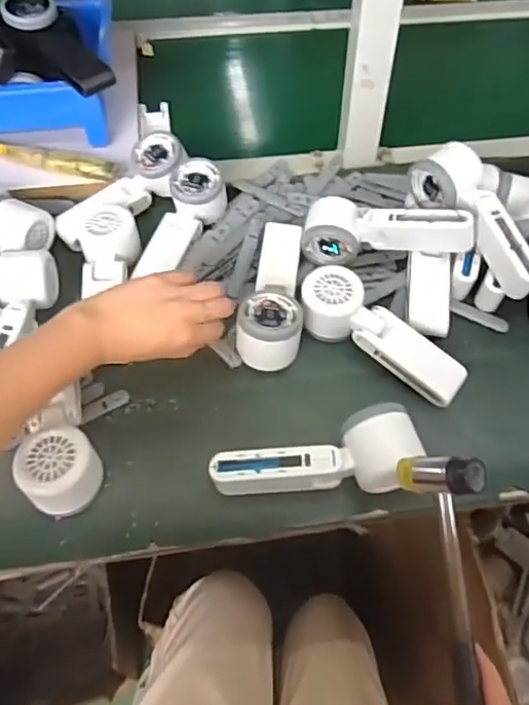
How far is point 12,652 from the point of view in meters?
1.087

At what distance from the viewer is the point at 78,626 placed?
111.4cm

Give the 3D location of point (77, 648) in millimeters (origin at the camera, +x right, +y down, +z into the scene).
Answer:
(-329, 516, 1103)

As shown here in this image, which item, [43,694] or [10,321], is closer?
[10,321]

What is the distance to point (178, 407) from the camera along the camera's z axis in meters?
0.537

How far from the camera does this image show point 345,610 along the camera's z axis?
0.740 metres

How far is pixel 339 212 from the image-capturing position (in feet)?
1.941

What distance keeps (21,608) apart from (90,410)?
0.743m

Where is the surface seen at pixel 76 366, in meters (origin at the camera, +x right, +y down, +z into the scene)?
(-0.143, 0.009, 0.454)

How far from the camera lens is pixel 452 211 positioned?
21.32 inches

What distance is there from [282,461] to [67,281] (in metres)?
0.323

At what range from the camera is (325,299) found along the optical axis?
54.4 centimetres

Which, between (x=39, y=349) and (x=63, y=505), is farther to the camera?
(x=63, y=505)

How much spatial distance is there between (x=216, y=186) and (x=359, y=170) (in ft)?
0.590

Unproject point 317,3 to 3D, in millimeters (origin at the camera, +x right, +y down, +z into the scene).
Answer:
(99, -645, 1029)

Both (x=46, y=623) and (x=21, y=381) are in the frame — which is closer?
(x=21, y=381)

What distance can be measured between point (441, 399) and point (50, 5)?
0.601 meters

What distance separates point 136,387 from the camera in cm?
54.9

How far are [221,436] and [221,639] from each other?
9.61 inches

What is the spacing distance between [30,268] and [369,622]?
68.6 centimetres

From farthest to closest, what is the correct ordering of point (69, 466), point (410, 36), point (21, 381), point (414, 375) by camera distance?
1. point (410, 36)
2. point (414, 375)
3. point (69, 466)
4. point (21, 381)

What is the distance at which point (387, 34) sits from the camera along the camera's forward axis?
21.75 inches

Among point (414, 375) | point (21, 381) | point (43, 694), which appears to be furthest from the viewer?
point (43, 694)
